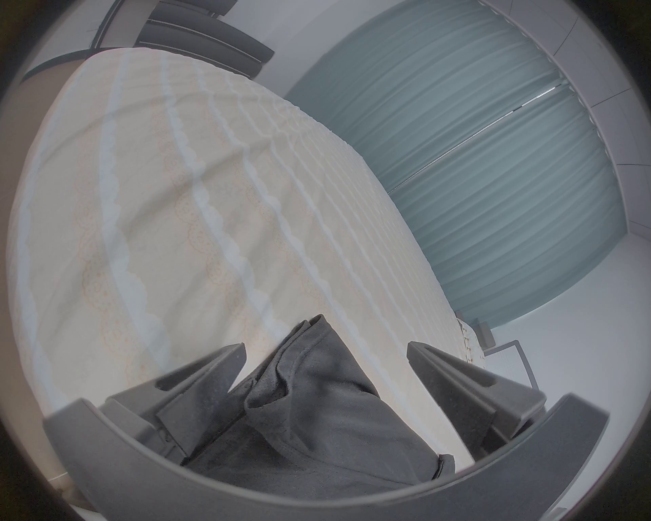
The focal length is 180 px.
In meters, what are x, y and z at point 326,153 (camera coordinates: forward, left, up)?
(0.478, -0.005, 0.320)

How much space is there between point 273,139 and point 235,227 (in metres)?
0.22

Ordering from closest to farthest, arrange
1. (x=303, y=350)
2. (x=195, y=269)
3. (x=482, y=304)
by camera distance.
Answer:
1. (x=195, y=269)
2. (x=303, y=350)
3. (x=482, y=304)

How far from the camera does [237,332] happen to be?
108 millimetres

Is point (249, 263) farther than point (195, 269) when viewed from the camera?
Yes

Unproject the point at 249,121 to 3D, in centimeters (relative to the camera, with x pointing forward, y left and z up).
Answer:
(24.5, 13.2, 24.4)

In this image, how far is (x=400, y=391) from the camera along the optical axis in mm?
208

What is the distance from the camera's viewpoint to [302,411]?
0.10 m

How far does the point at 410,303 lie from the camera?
0.40 metres

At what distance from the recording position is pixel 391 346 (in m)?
0.24

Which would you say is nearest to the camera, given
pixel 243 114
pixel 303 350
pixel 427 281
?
pixel 303 350

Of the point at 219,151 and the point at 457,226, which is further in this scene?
the point at 457,226

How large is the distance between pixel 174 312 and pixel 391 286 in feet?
1.17

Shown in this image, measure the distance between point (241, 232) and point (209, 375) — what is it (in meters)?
0.12

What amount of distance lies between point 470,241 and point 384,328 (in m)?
1.55

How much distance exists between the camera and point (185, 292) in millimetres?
93

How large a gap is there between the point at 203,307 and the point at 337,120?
1.95 meters

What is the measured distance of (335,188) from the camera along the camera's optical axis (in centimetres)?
38.0

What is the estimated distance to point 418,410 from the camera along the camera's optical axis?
0.717ft

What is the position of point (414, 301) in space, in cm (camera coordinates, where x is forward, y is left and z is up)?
(43.3, -23.8, -11.0)

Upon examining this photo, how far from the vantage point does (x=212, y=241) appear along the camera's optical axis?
0.12 m

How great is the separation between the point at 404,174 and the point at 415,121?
49.0cm
